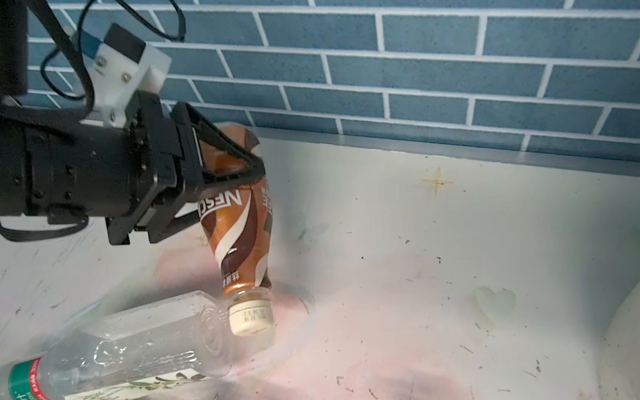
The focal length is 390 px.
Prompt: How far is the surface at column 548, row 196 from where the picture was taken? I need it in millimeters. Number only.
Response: 370

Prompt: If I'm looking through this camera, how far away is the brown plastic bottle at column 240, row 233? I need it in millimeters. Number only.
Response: 292

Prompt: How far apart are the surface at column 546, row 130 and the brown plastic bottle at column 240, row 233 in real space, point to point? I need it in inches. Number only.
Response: 13.1

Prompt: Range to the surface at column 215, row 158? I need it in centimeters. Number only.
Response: 28.5

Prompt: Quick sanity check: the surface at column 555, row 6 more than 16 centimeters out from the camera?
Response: yes

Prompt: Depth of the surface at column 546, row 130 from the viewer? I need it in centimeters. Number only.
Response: 40.4

